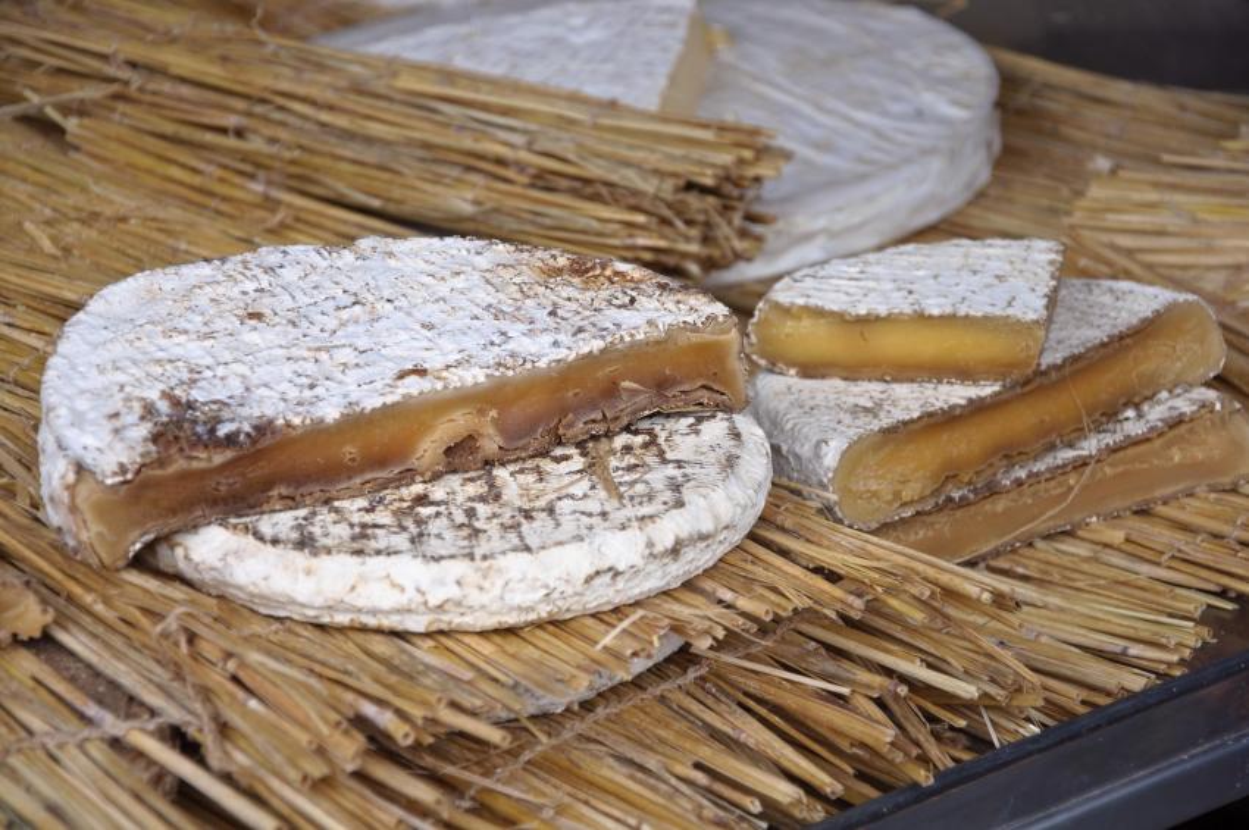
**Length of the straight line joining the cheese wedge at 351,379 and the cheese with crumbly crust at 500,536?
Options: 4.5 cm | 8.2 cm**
8.2 cm

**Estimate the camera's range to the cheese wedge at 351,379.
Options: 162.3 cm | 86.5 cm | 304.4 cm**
86.5 cm

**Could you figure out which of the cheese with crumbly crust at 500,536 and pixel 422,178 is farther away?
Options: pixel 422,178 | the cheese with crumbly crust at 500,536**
pixel 422,178

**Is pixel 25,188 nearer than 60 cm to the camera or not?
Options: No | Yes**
No

